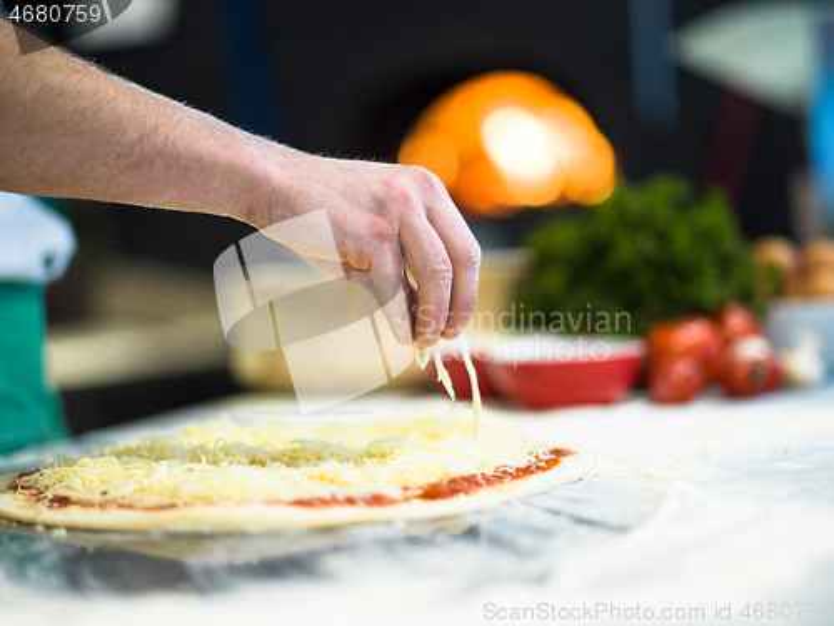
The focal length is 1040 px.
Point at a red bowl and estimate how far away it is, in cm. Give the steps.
Position in the image: (566, 371)
Opposite edges: (489, 373), (639, 368)
Size in the image = √((639 - 489)² + (373 - 368)²) = 150 px
Physical size ≈ 11.7 cm
Depth = focal length × physical size / size in the image = 1040 × 11.7 / 150 = 81.1 cm
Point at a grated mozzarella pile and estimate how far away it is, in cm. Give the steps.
Position in the image: (279, 461)
Opposite edges: (19, 481), (539, 446)
Size in the image = √((539 - 19)² + (481 - 446)²) = 521 px
Physical size ≈ 29.8 cm
Depth = focal length × physical size / size in the image = 1040 × 29.8 / 521 = 59.5 cm
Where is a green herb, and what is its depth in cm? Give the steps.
Position in the image: (643, 256)
Opposite edges: (532, 271), (746, 244)
Size in the image = √((746 - 532)² + (271 - 244)²) = 216 px
Physical size ≈ 18.5 cm
Depth = focal length × physical size / size in the image = 1040 × 18.5 / 216 = 89.1 cm
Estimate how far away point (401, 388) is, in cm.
98.5
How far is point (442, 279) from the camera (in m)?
0.580
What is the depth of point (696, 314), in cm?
90.0
